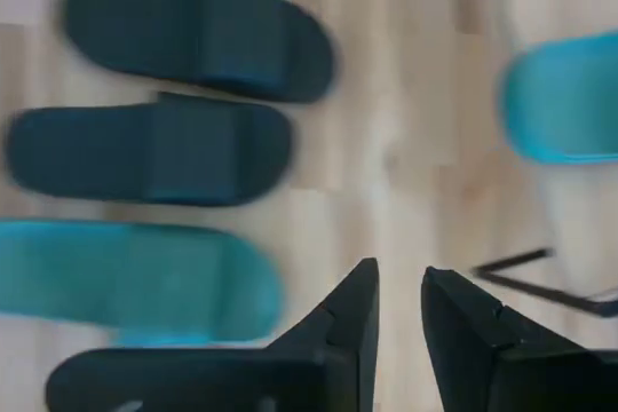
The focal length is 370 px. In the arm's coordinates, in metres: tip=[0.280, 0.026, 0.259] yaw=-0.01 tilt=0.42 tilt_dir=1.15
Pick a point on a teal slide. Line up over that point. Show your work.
Teal slide: pixel (616, 96)
Spot straight below the gripper: (327, 231)
Error right in the picture ≈ 0.178 m
Error up in the picture ≈ 0.097 m
Picture right, in the arm's axes = (cos(yaw), sin(yaw)) = (cos(-0.01), sin(-0.01)) = (1.000, -0.010)
Picture up, in the arm's axes = (-sin(yaw), cos(yaw)) = (0.010, 1.000)
Move = error right * picture right + error up * picture up = 0.178 * (1.000, -0.010) + 0.097 * (0.010, 1.000) = (0.179, 0.095) m
Goal = tip + move = (0.280, 0.026) + (0.179, 0.095) = (0.459, 0.121) m
Length of the move = sqrt(0.179^2 + 0.095^2) = 0.203 m
Lined up to begin with (within 0.02 m)? 0.203 >= 0.02, so no
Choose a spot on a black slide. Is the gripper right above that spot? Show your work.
Black slide: pixel (183, 149)
Spot straight below the gripper: (327, 231)
Error right in the picture ≈ -0.123 m
Error up in the picture ≈ 0.071 m
Picture right, in the arm's axes = (cos(yaw), sin(yaw)) = (cos(-0.01), sin(-0.01)) = (1.000, -0.010)
Picture up, in the arm's axes = (-sin(yaw), cos(yaw)) = (0.010, 1.000)
Move = error right * picture right + error up * picture up = -0.123 * (1.000, -0.010) + 0.071 * (0.010, 1.000) = (-0.122, 0.072) m
Goal = tip + move = (0.280, 0.026) + (-0.122, 0.072) = (0.158, 0.098) m
Length of the move = sqrt((-0.122)^2 + 0.072^2) = 0.142 m
Lined up (within 0.02 m)? 0.142 >= 0.02, so no
